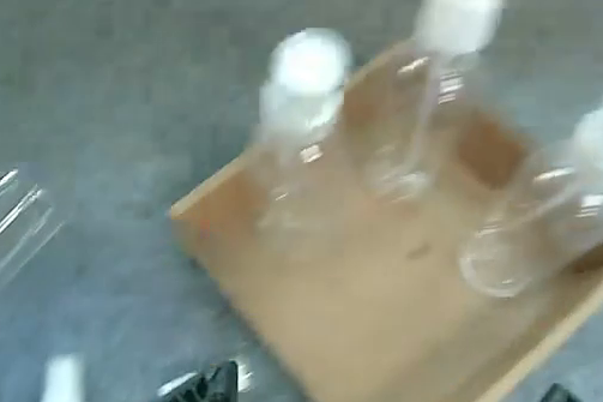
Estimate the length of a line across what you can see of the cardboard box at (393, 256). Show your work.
True size ≈ 15.9 cm
Opposite edges: (277, 353), (528, 145)
Apparent size = √((528 − 277)² + (353 − 145)²) = 326 px
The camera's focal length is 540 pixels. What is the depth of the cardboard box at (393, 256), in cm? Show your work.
Depth = focal length × true size / apparent size = 540 × 15.9 / 326 = 26.3 cm
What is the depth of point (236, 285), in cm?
28.5
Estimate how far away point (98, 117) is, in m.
0.325
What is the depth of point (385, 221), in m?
0.295
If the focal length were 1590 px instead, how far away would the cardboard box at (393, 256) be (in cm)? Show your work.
Depth = focal length × true size / apparent size = 1590 × 15.9 / 326 = 77.5 cm
